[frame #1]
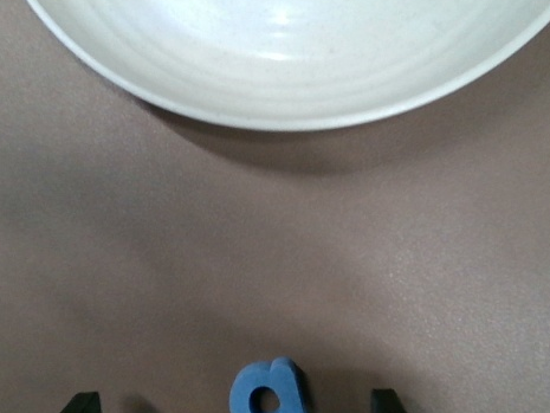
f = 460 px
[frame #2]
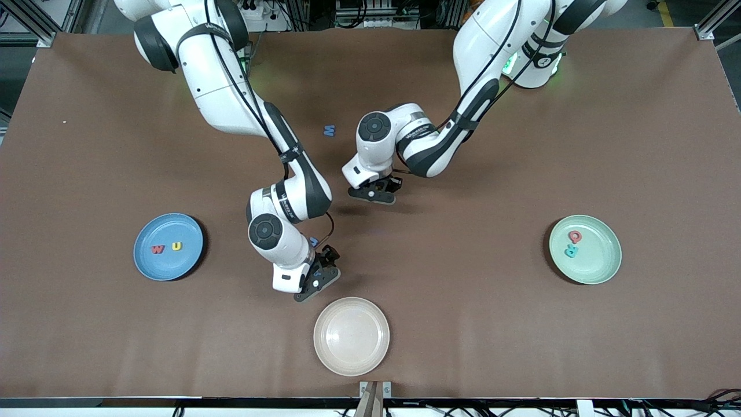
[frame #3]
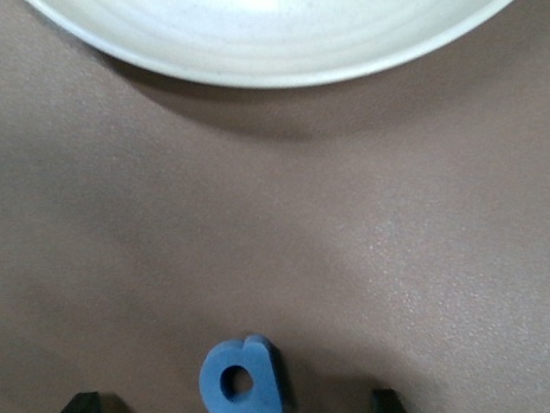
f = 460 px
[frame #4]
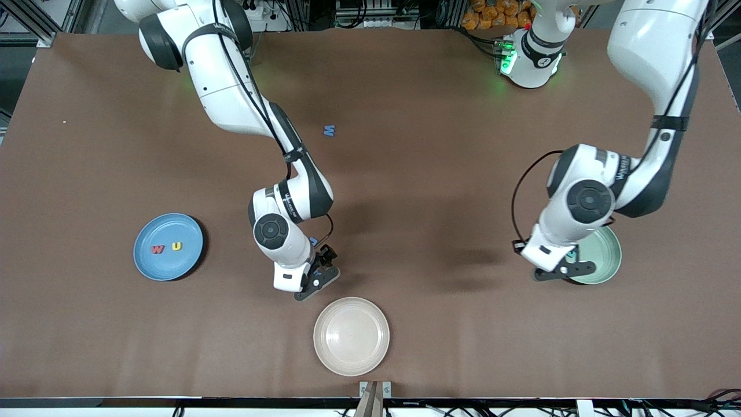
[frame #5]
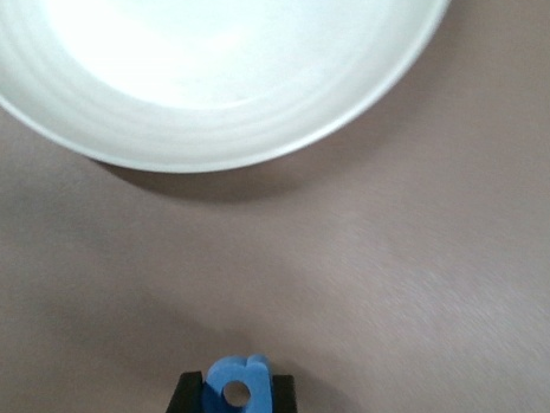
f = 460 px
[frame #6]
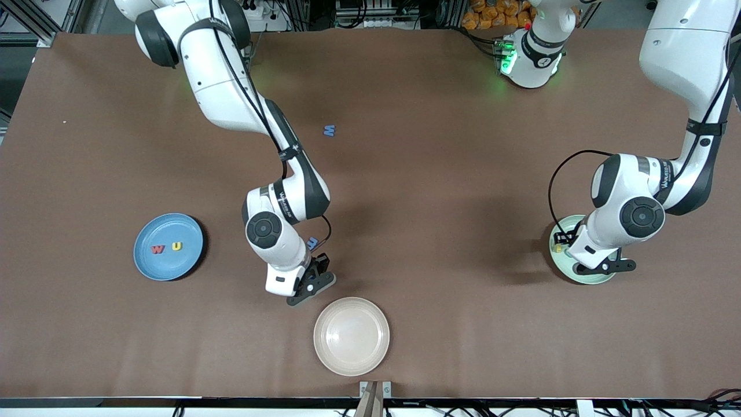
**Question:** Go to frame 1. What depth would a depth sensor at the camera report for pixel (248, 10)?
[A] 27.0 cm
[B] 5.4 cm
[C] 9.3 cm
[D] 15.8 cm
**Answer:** D

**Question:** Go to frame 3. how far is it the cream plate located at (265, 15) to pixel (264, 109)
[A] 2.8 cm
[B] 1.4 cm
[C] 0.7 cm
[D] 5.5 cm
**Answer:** A

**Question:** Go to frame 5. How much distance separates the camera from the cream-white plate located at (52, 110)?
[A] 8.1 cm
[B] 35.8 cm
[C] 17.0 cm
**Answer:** C

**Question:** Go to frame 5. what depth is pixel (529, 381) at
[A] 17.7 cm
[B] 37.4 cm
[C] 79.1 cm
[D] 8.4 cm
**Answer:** A

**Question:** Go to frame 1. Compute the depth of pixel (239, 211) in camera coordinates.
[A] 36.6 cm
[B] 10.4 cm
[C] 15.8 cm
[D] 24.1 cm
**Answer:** C

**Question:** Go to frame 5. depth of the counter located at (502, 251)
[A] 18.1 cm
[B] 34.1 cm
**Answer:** A

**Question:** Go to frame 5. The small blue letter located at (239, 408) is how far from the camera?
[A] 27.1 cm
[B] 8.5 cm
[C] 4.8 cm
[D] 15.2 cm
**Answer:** D

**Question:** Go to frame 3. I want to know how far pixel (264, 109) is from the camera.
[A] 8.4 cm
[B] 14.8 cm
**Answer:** B

